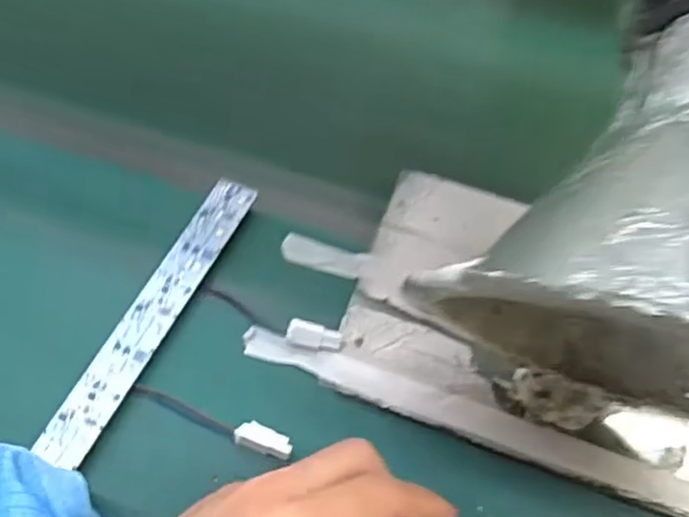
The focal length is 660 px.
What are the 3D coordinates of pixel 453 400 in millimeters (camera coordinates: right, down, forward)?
(51, 69, 325)

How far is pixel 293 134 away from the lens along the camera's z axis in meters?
0.555

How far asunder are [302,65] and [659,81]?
359 millimetres

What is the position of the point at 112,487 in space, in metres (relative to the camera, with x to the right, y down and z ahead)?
(-0.105, 0.104, 0.285)

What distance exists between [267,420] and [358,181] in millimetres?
285

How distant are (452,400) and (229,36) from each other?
36.2cm

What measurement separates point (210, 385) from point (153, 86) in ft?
0.958

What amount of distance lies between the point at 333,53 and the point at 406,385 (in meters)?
0.331

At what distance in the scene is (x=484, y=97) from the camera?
0.535 meters

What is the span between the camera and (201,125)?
20.96 inches

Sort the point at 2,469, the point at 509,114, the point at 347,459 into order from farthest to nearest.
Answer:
1. the point at 509,114
2. the point at 347,459
3. the point at 2,469

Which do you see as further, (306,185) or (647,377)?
(306,185)

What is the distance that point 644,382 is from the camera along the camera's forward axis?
1.008 feet

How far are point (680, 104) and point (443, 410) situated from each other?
16.3 cm

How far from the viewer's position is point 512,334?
1.016 ft

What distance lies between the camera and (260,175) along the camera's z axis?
0.553 metres

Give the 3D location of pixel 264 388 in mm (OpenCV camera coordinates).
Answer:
(-40, 64, 322)

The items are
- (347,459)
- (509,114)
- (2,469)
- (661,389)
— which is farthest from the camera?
(509,114)

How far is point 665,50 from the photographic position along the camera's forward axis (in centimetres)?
24.3

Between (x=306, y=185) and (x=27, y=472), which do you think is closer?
(x=27, y=472)

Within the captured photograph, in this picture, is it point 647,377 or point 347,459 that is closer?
point 347,459

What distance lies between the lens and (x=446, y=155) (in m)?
0.546

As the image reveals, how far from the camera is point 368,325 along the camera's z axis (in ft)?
1.121
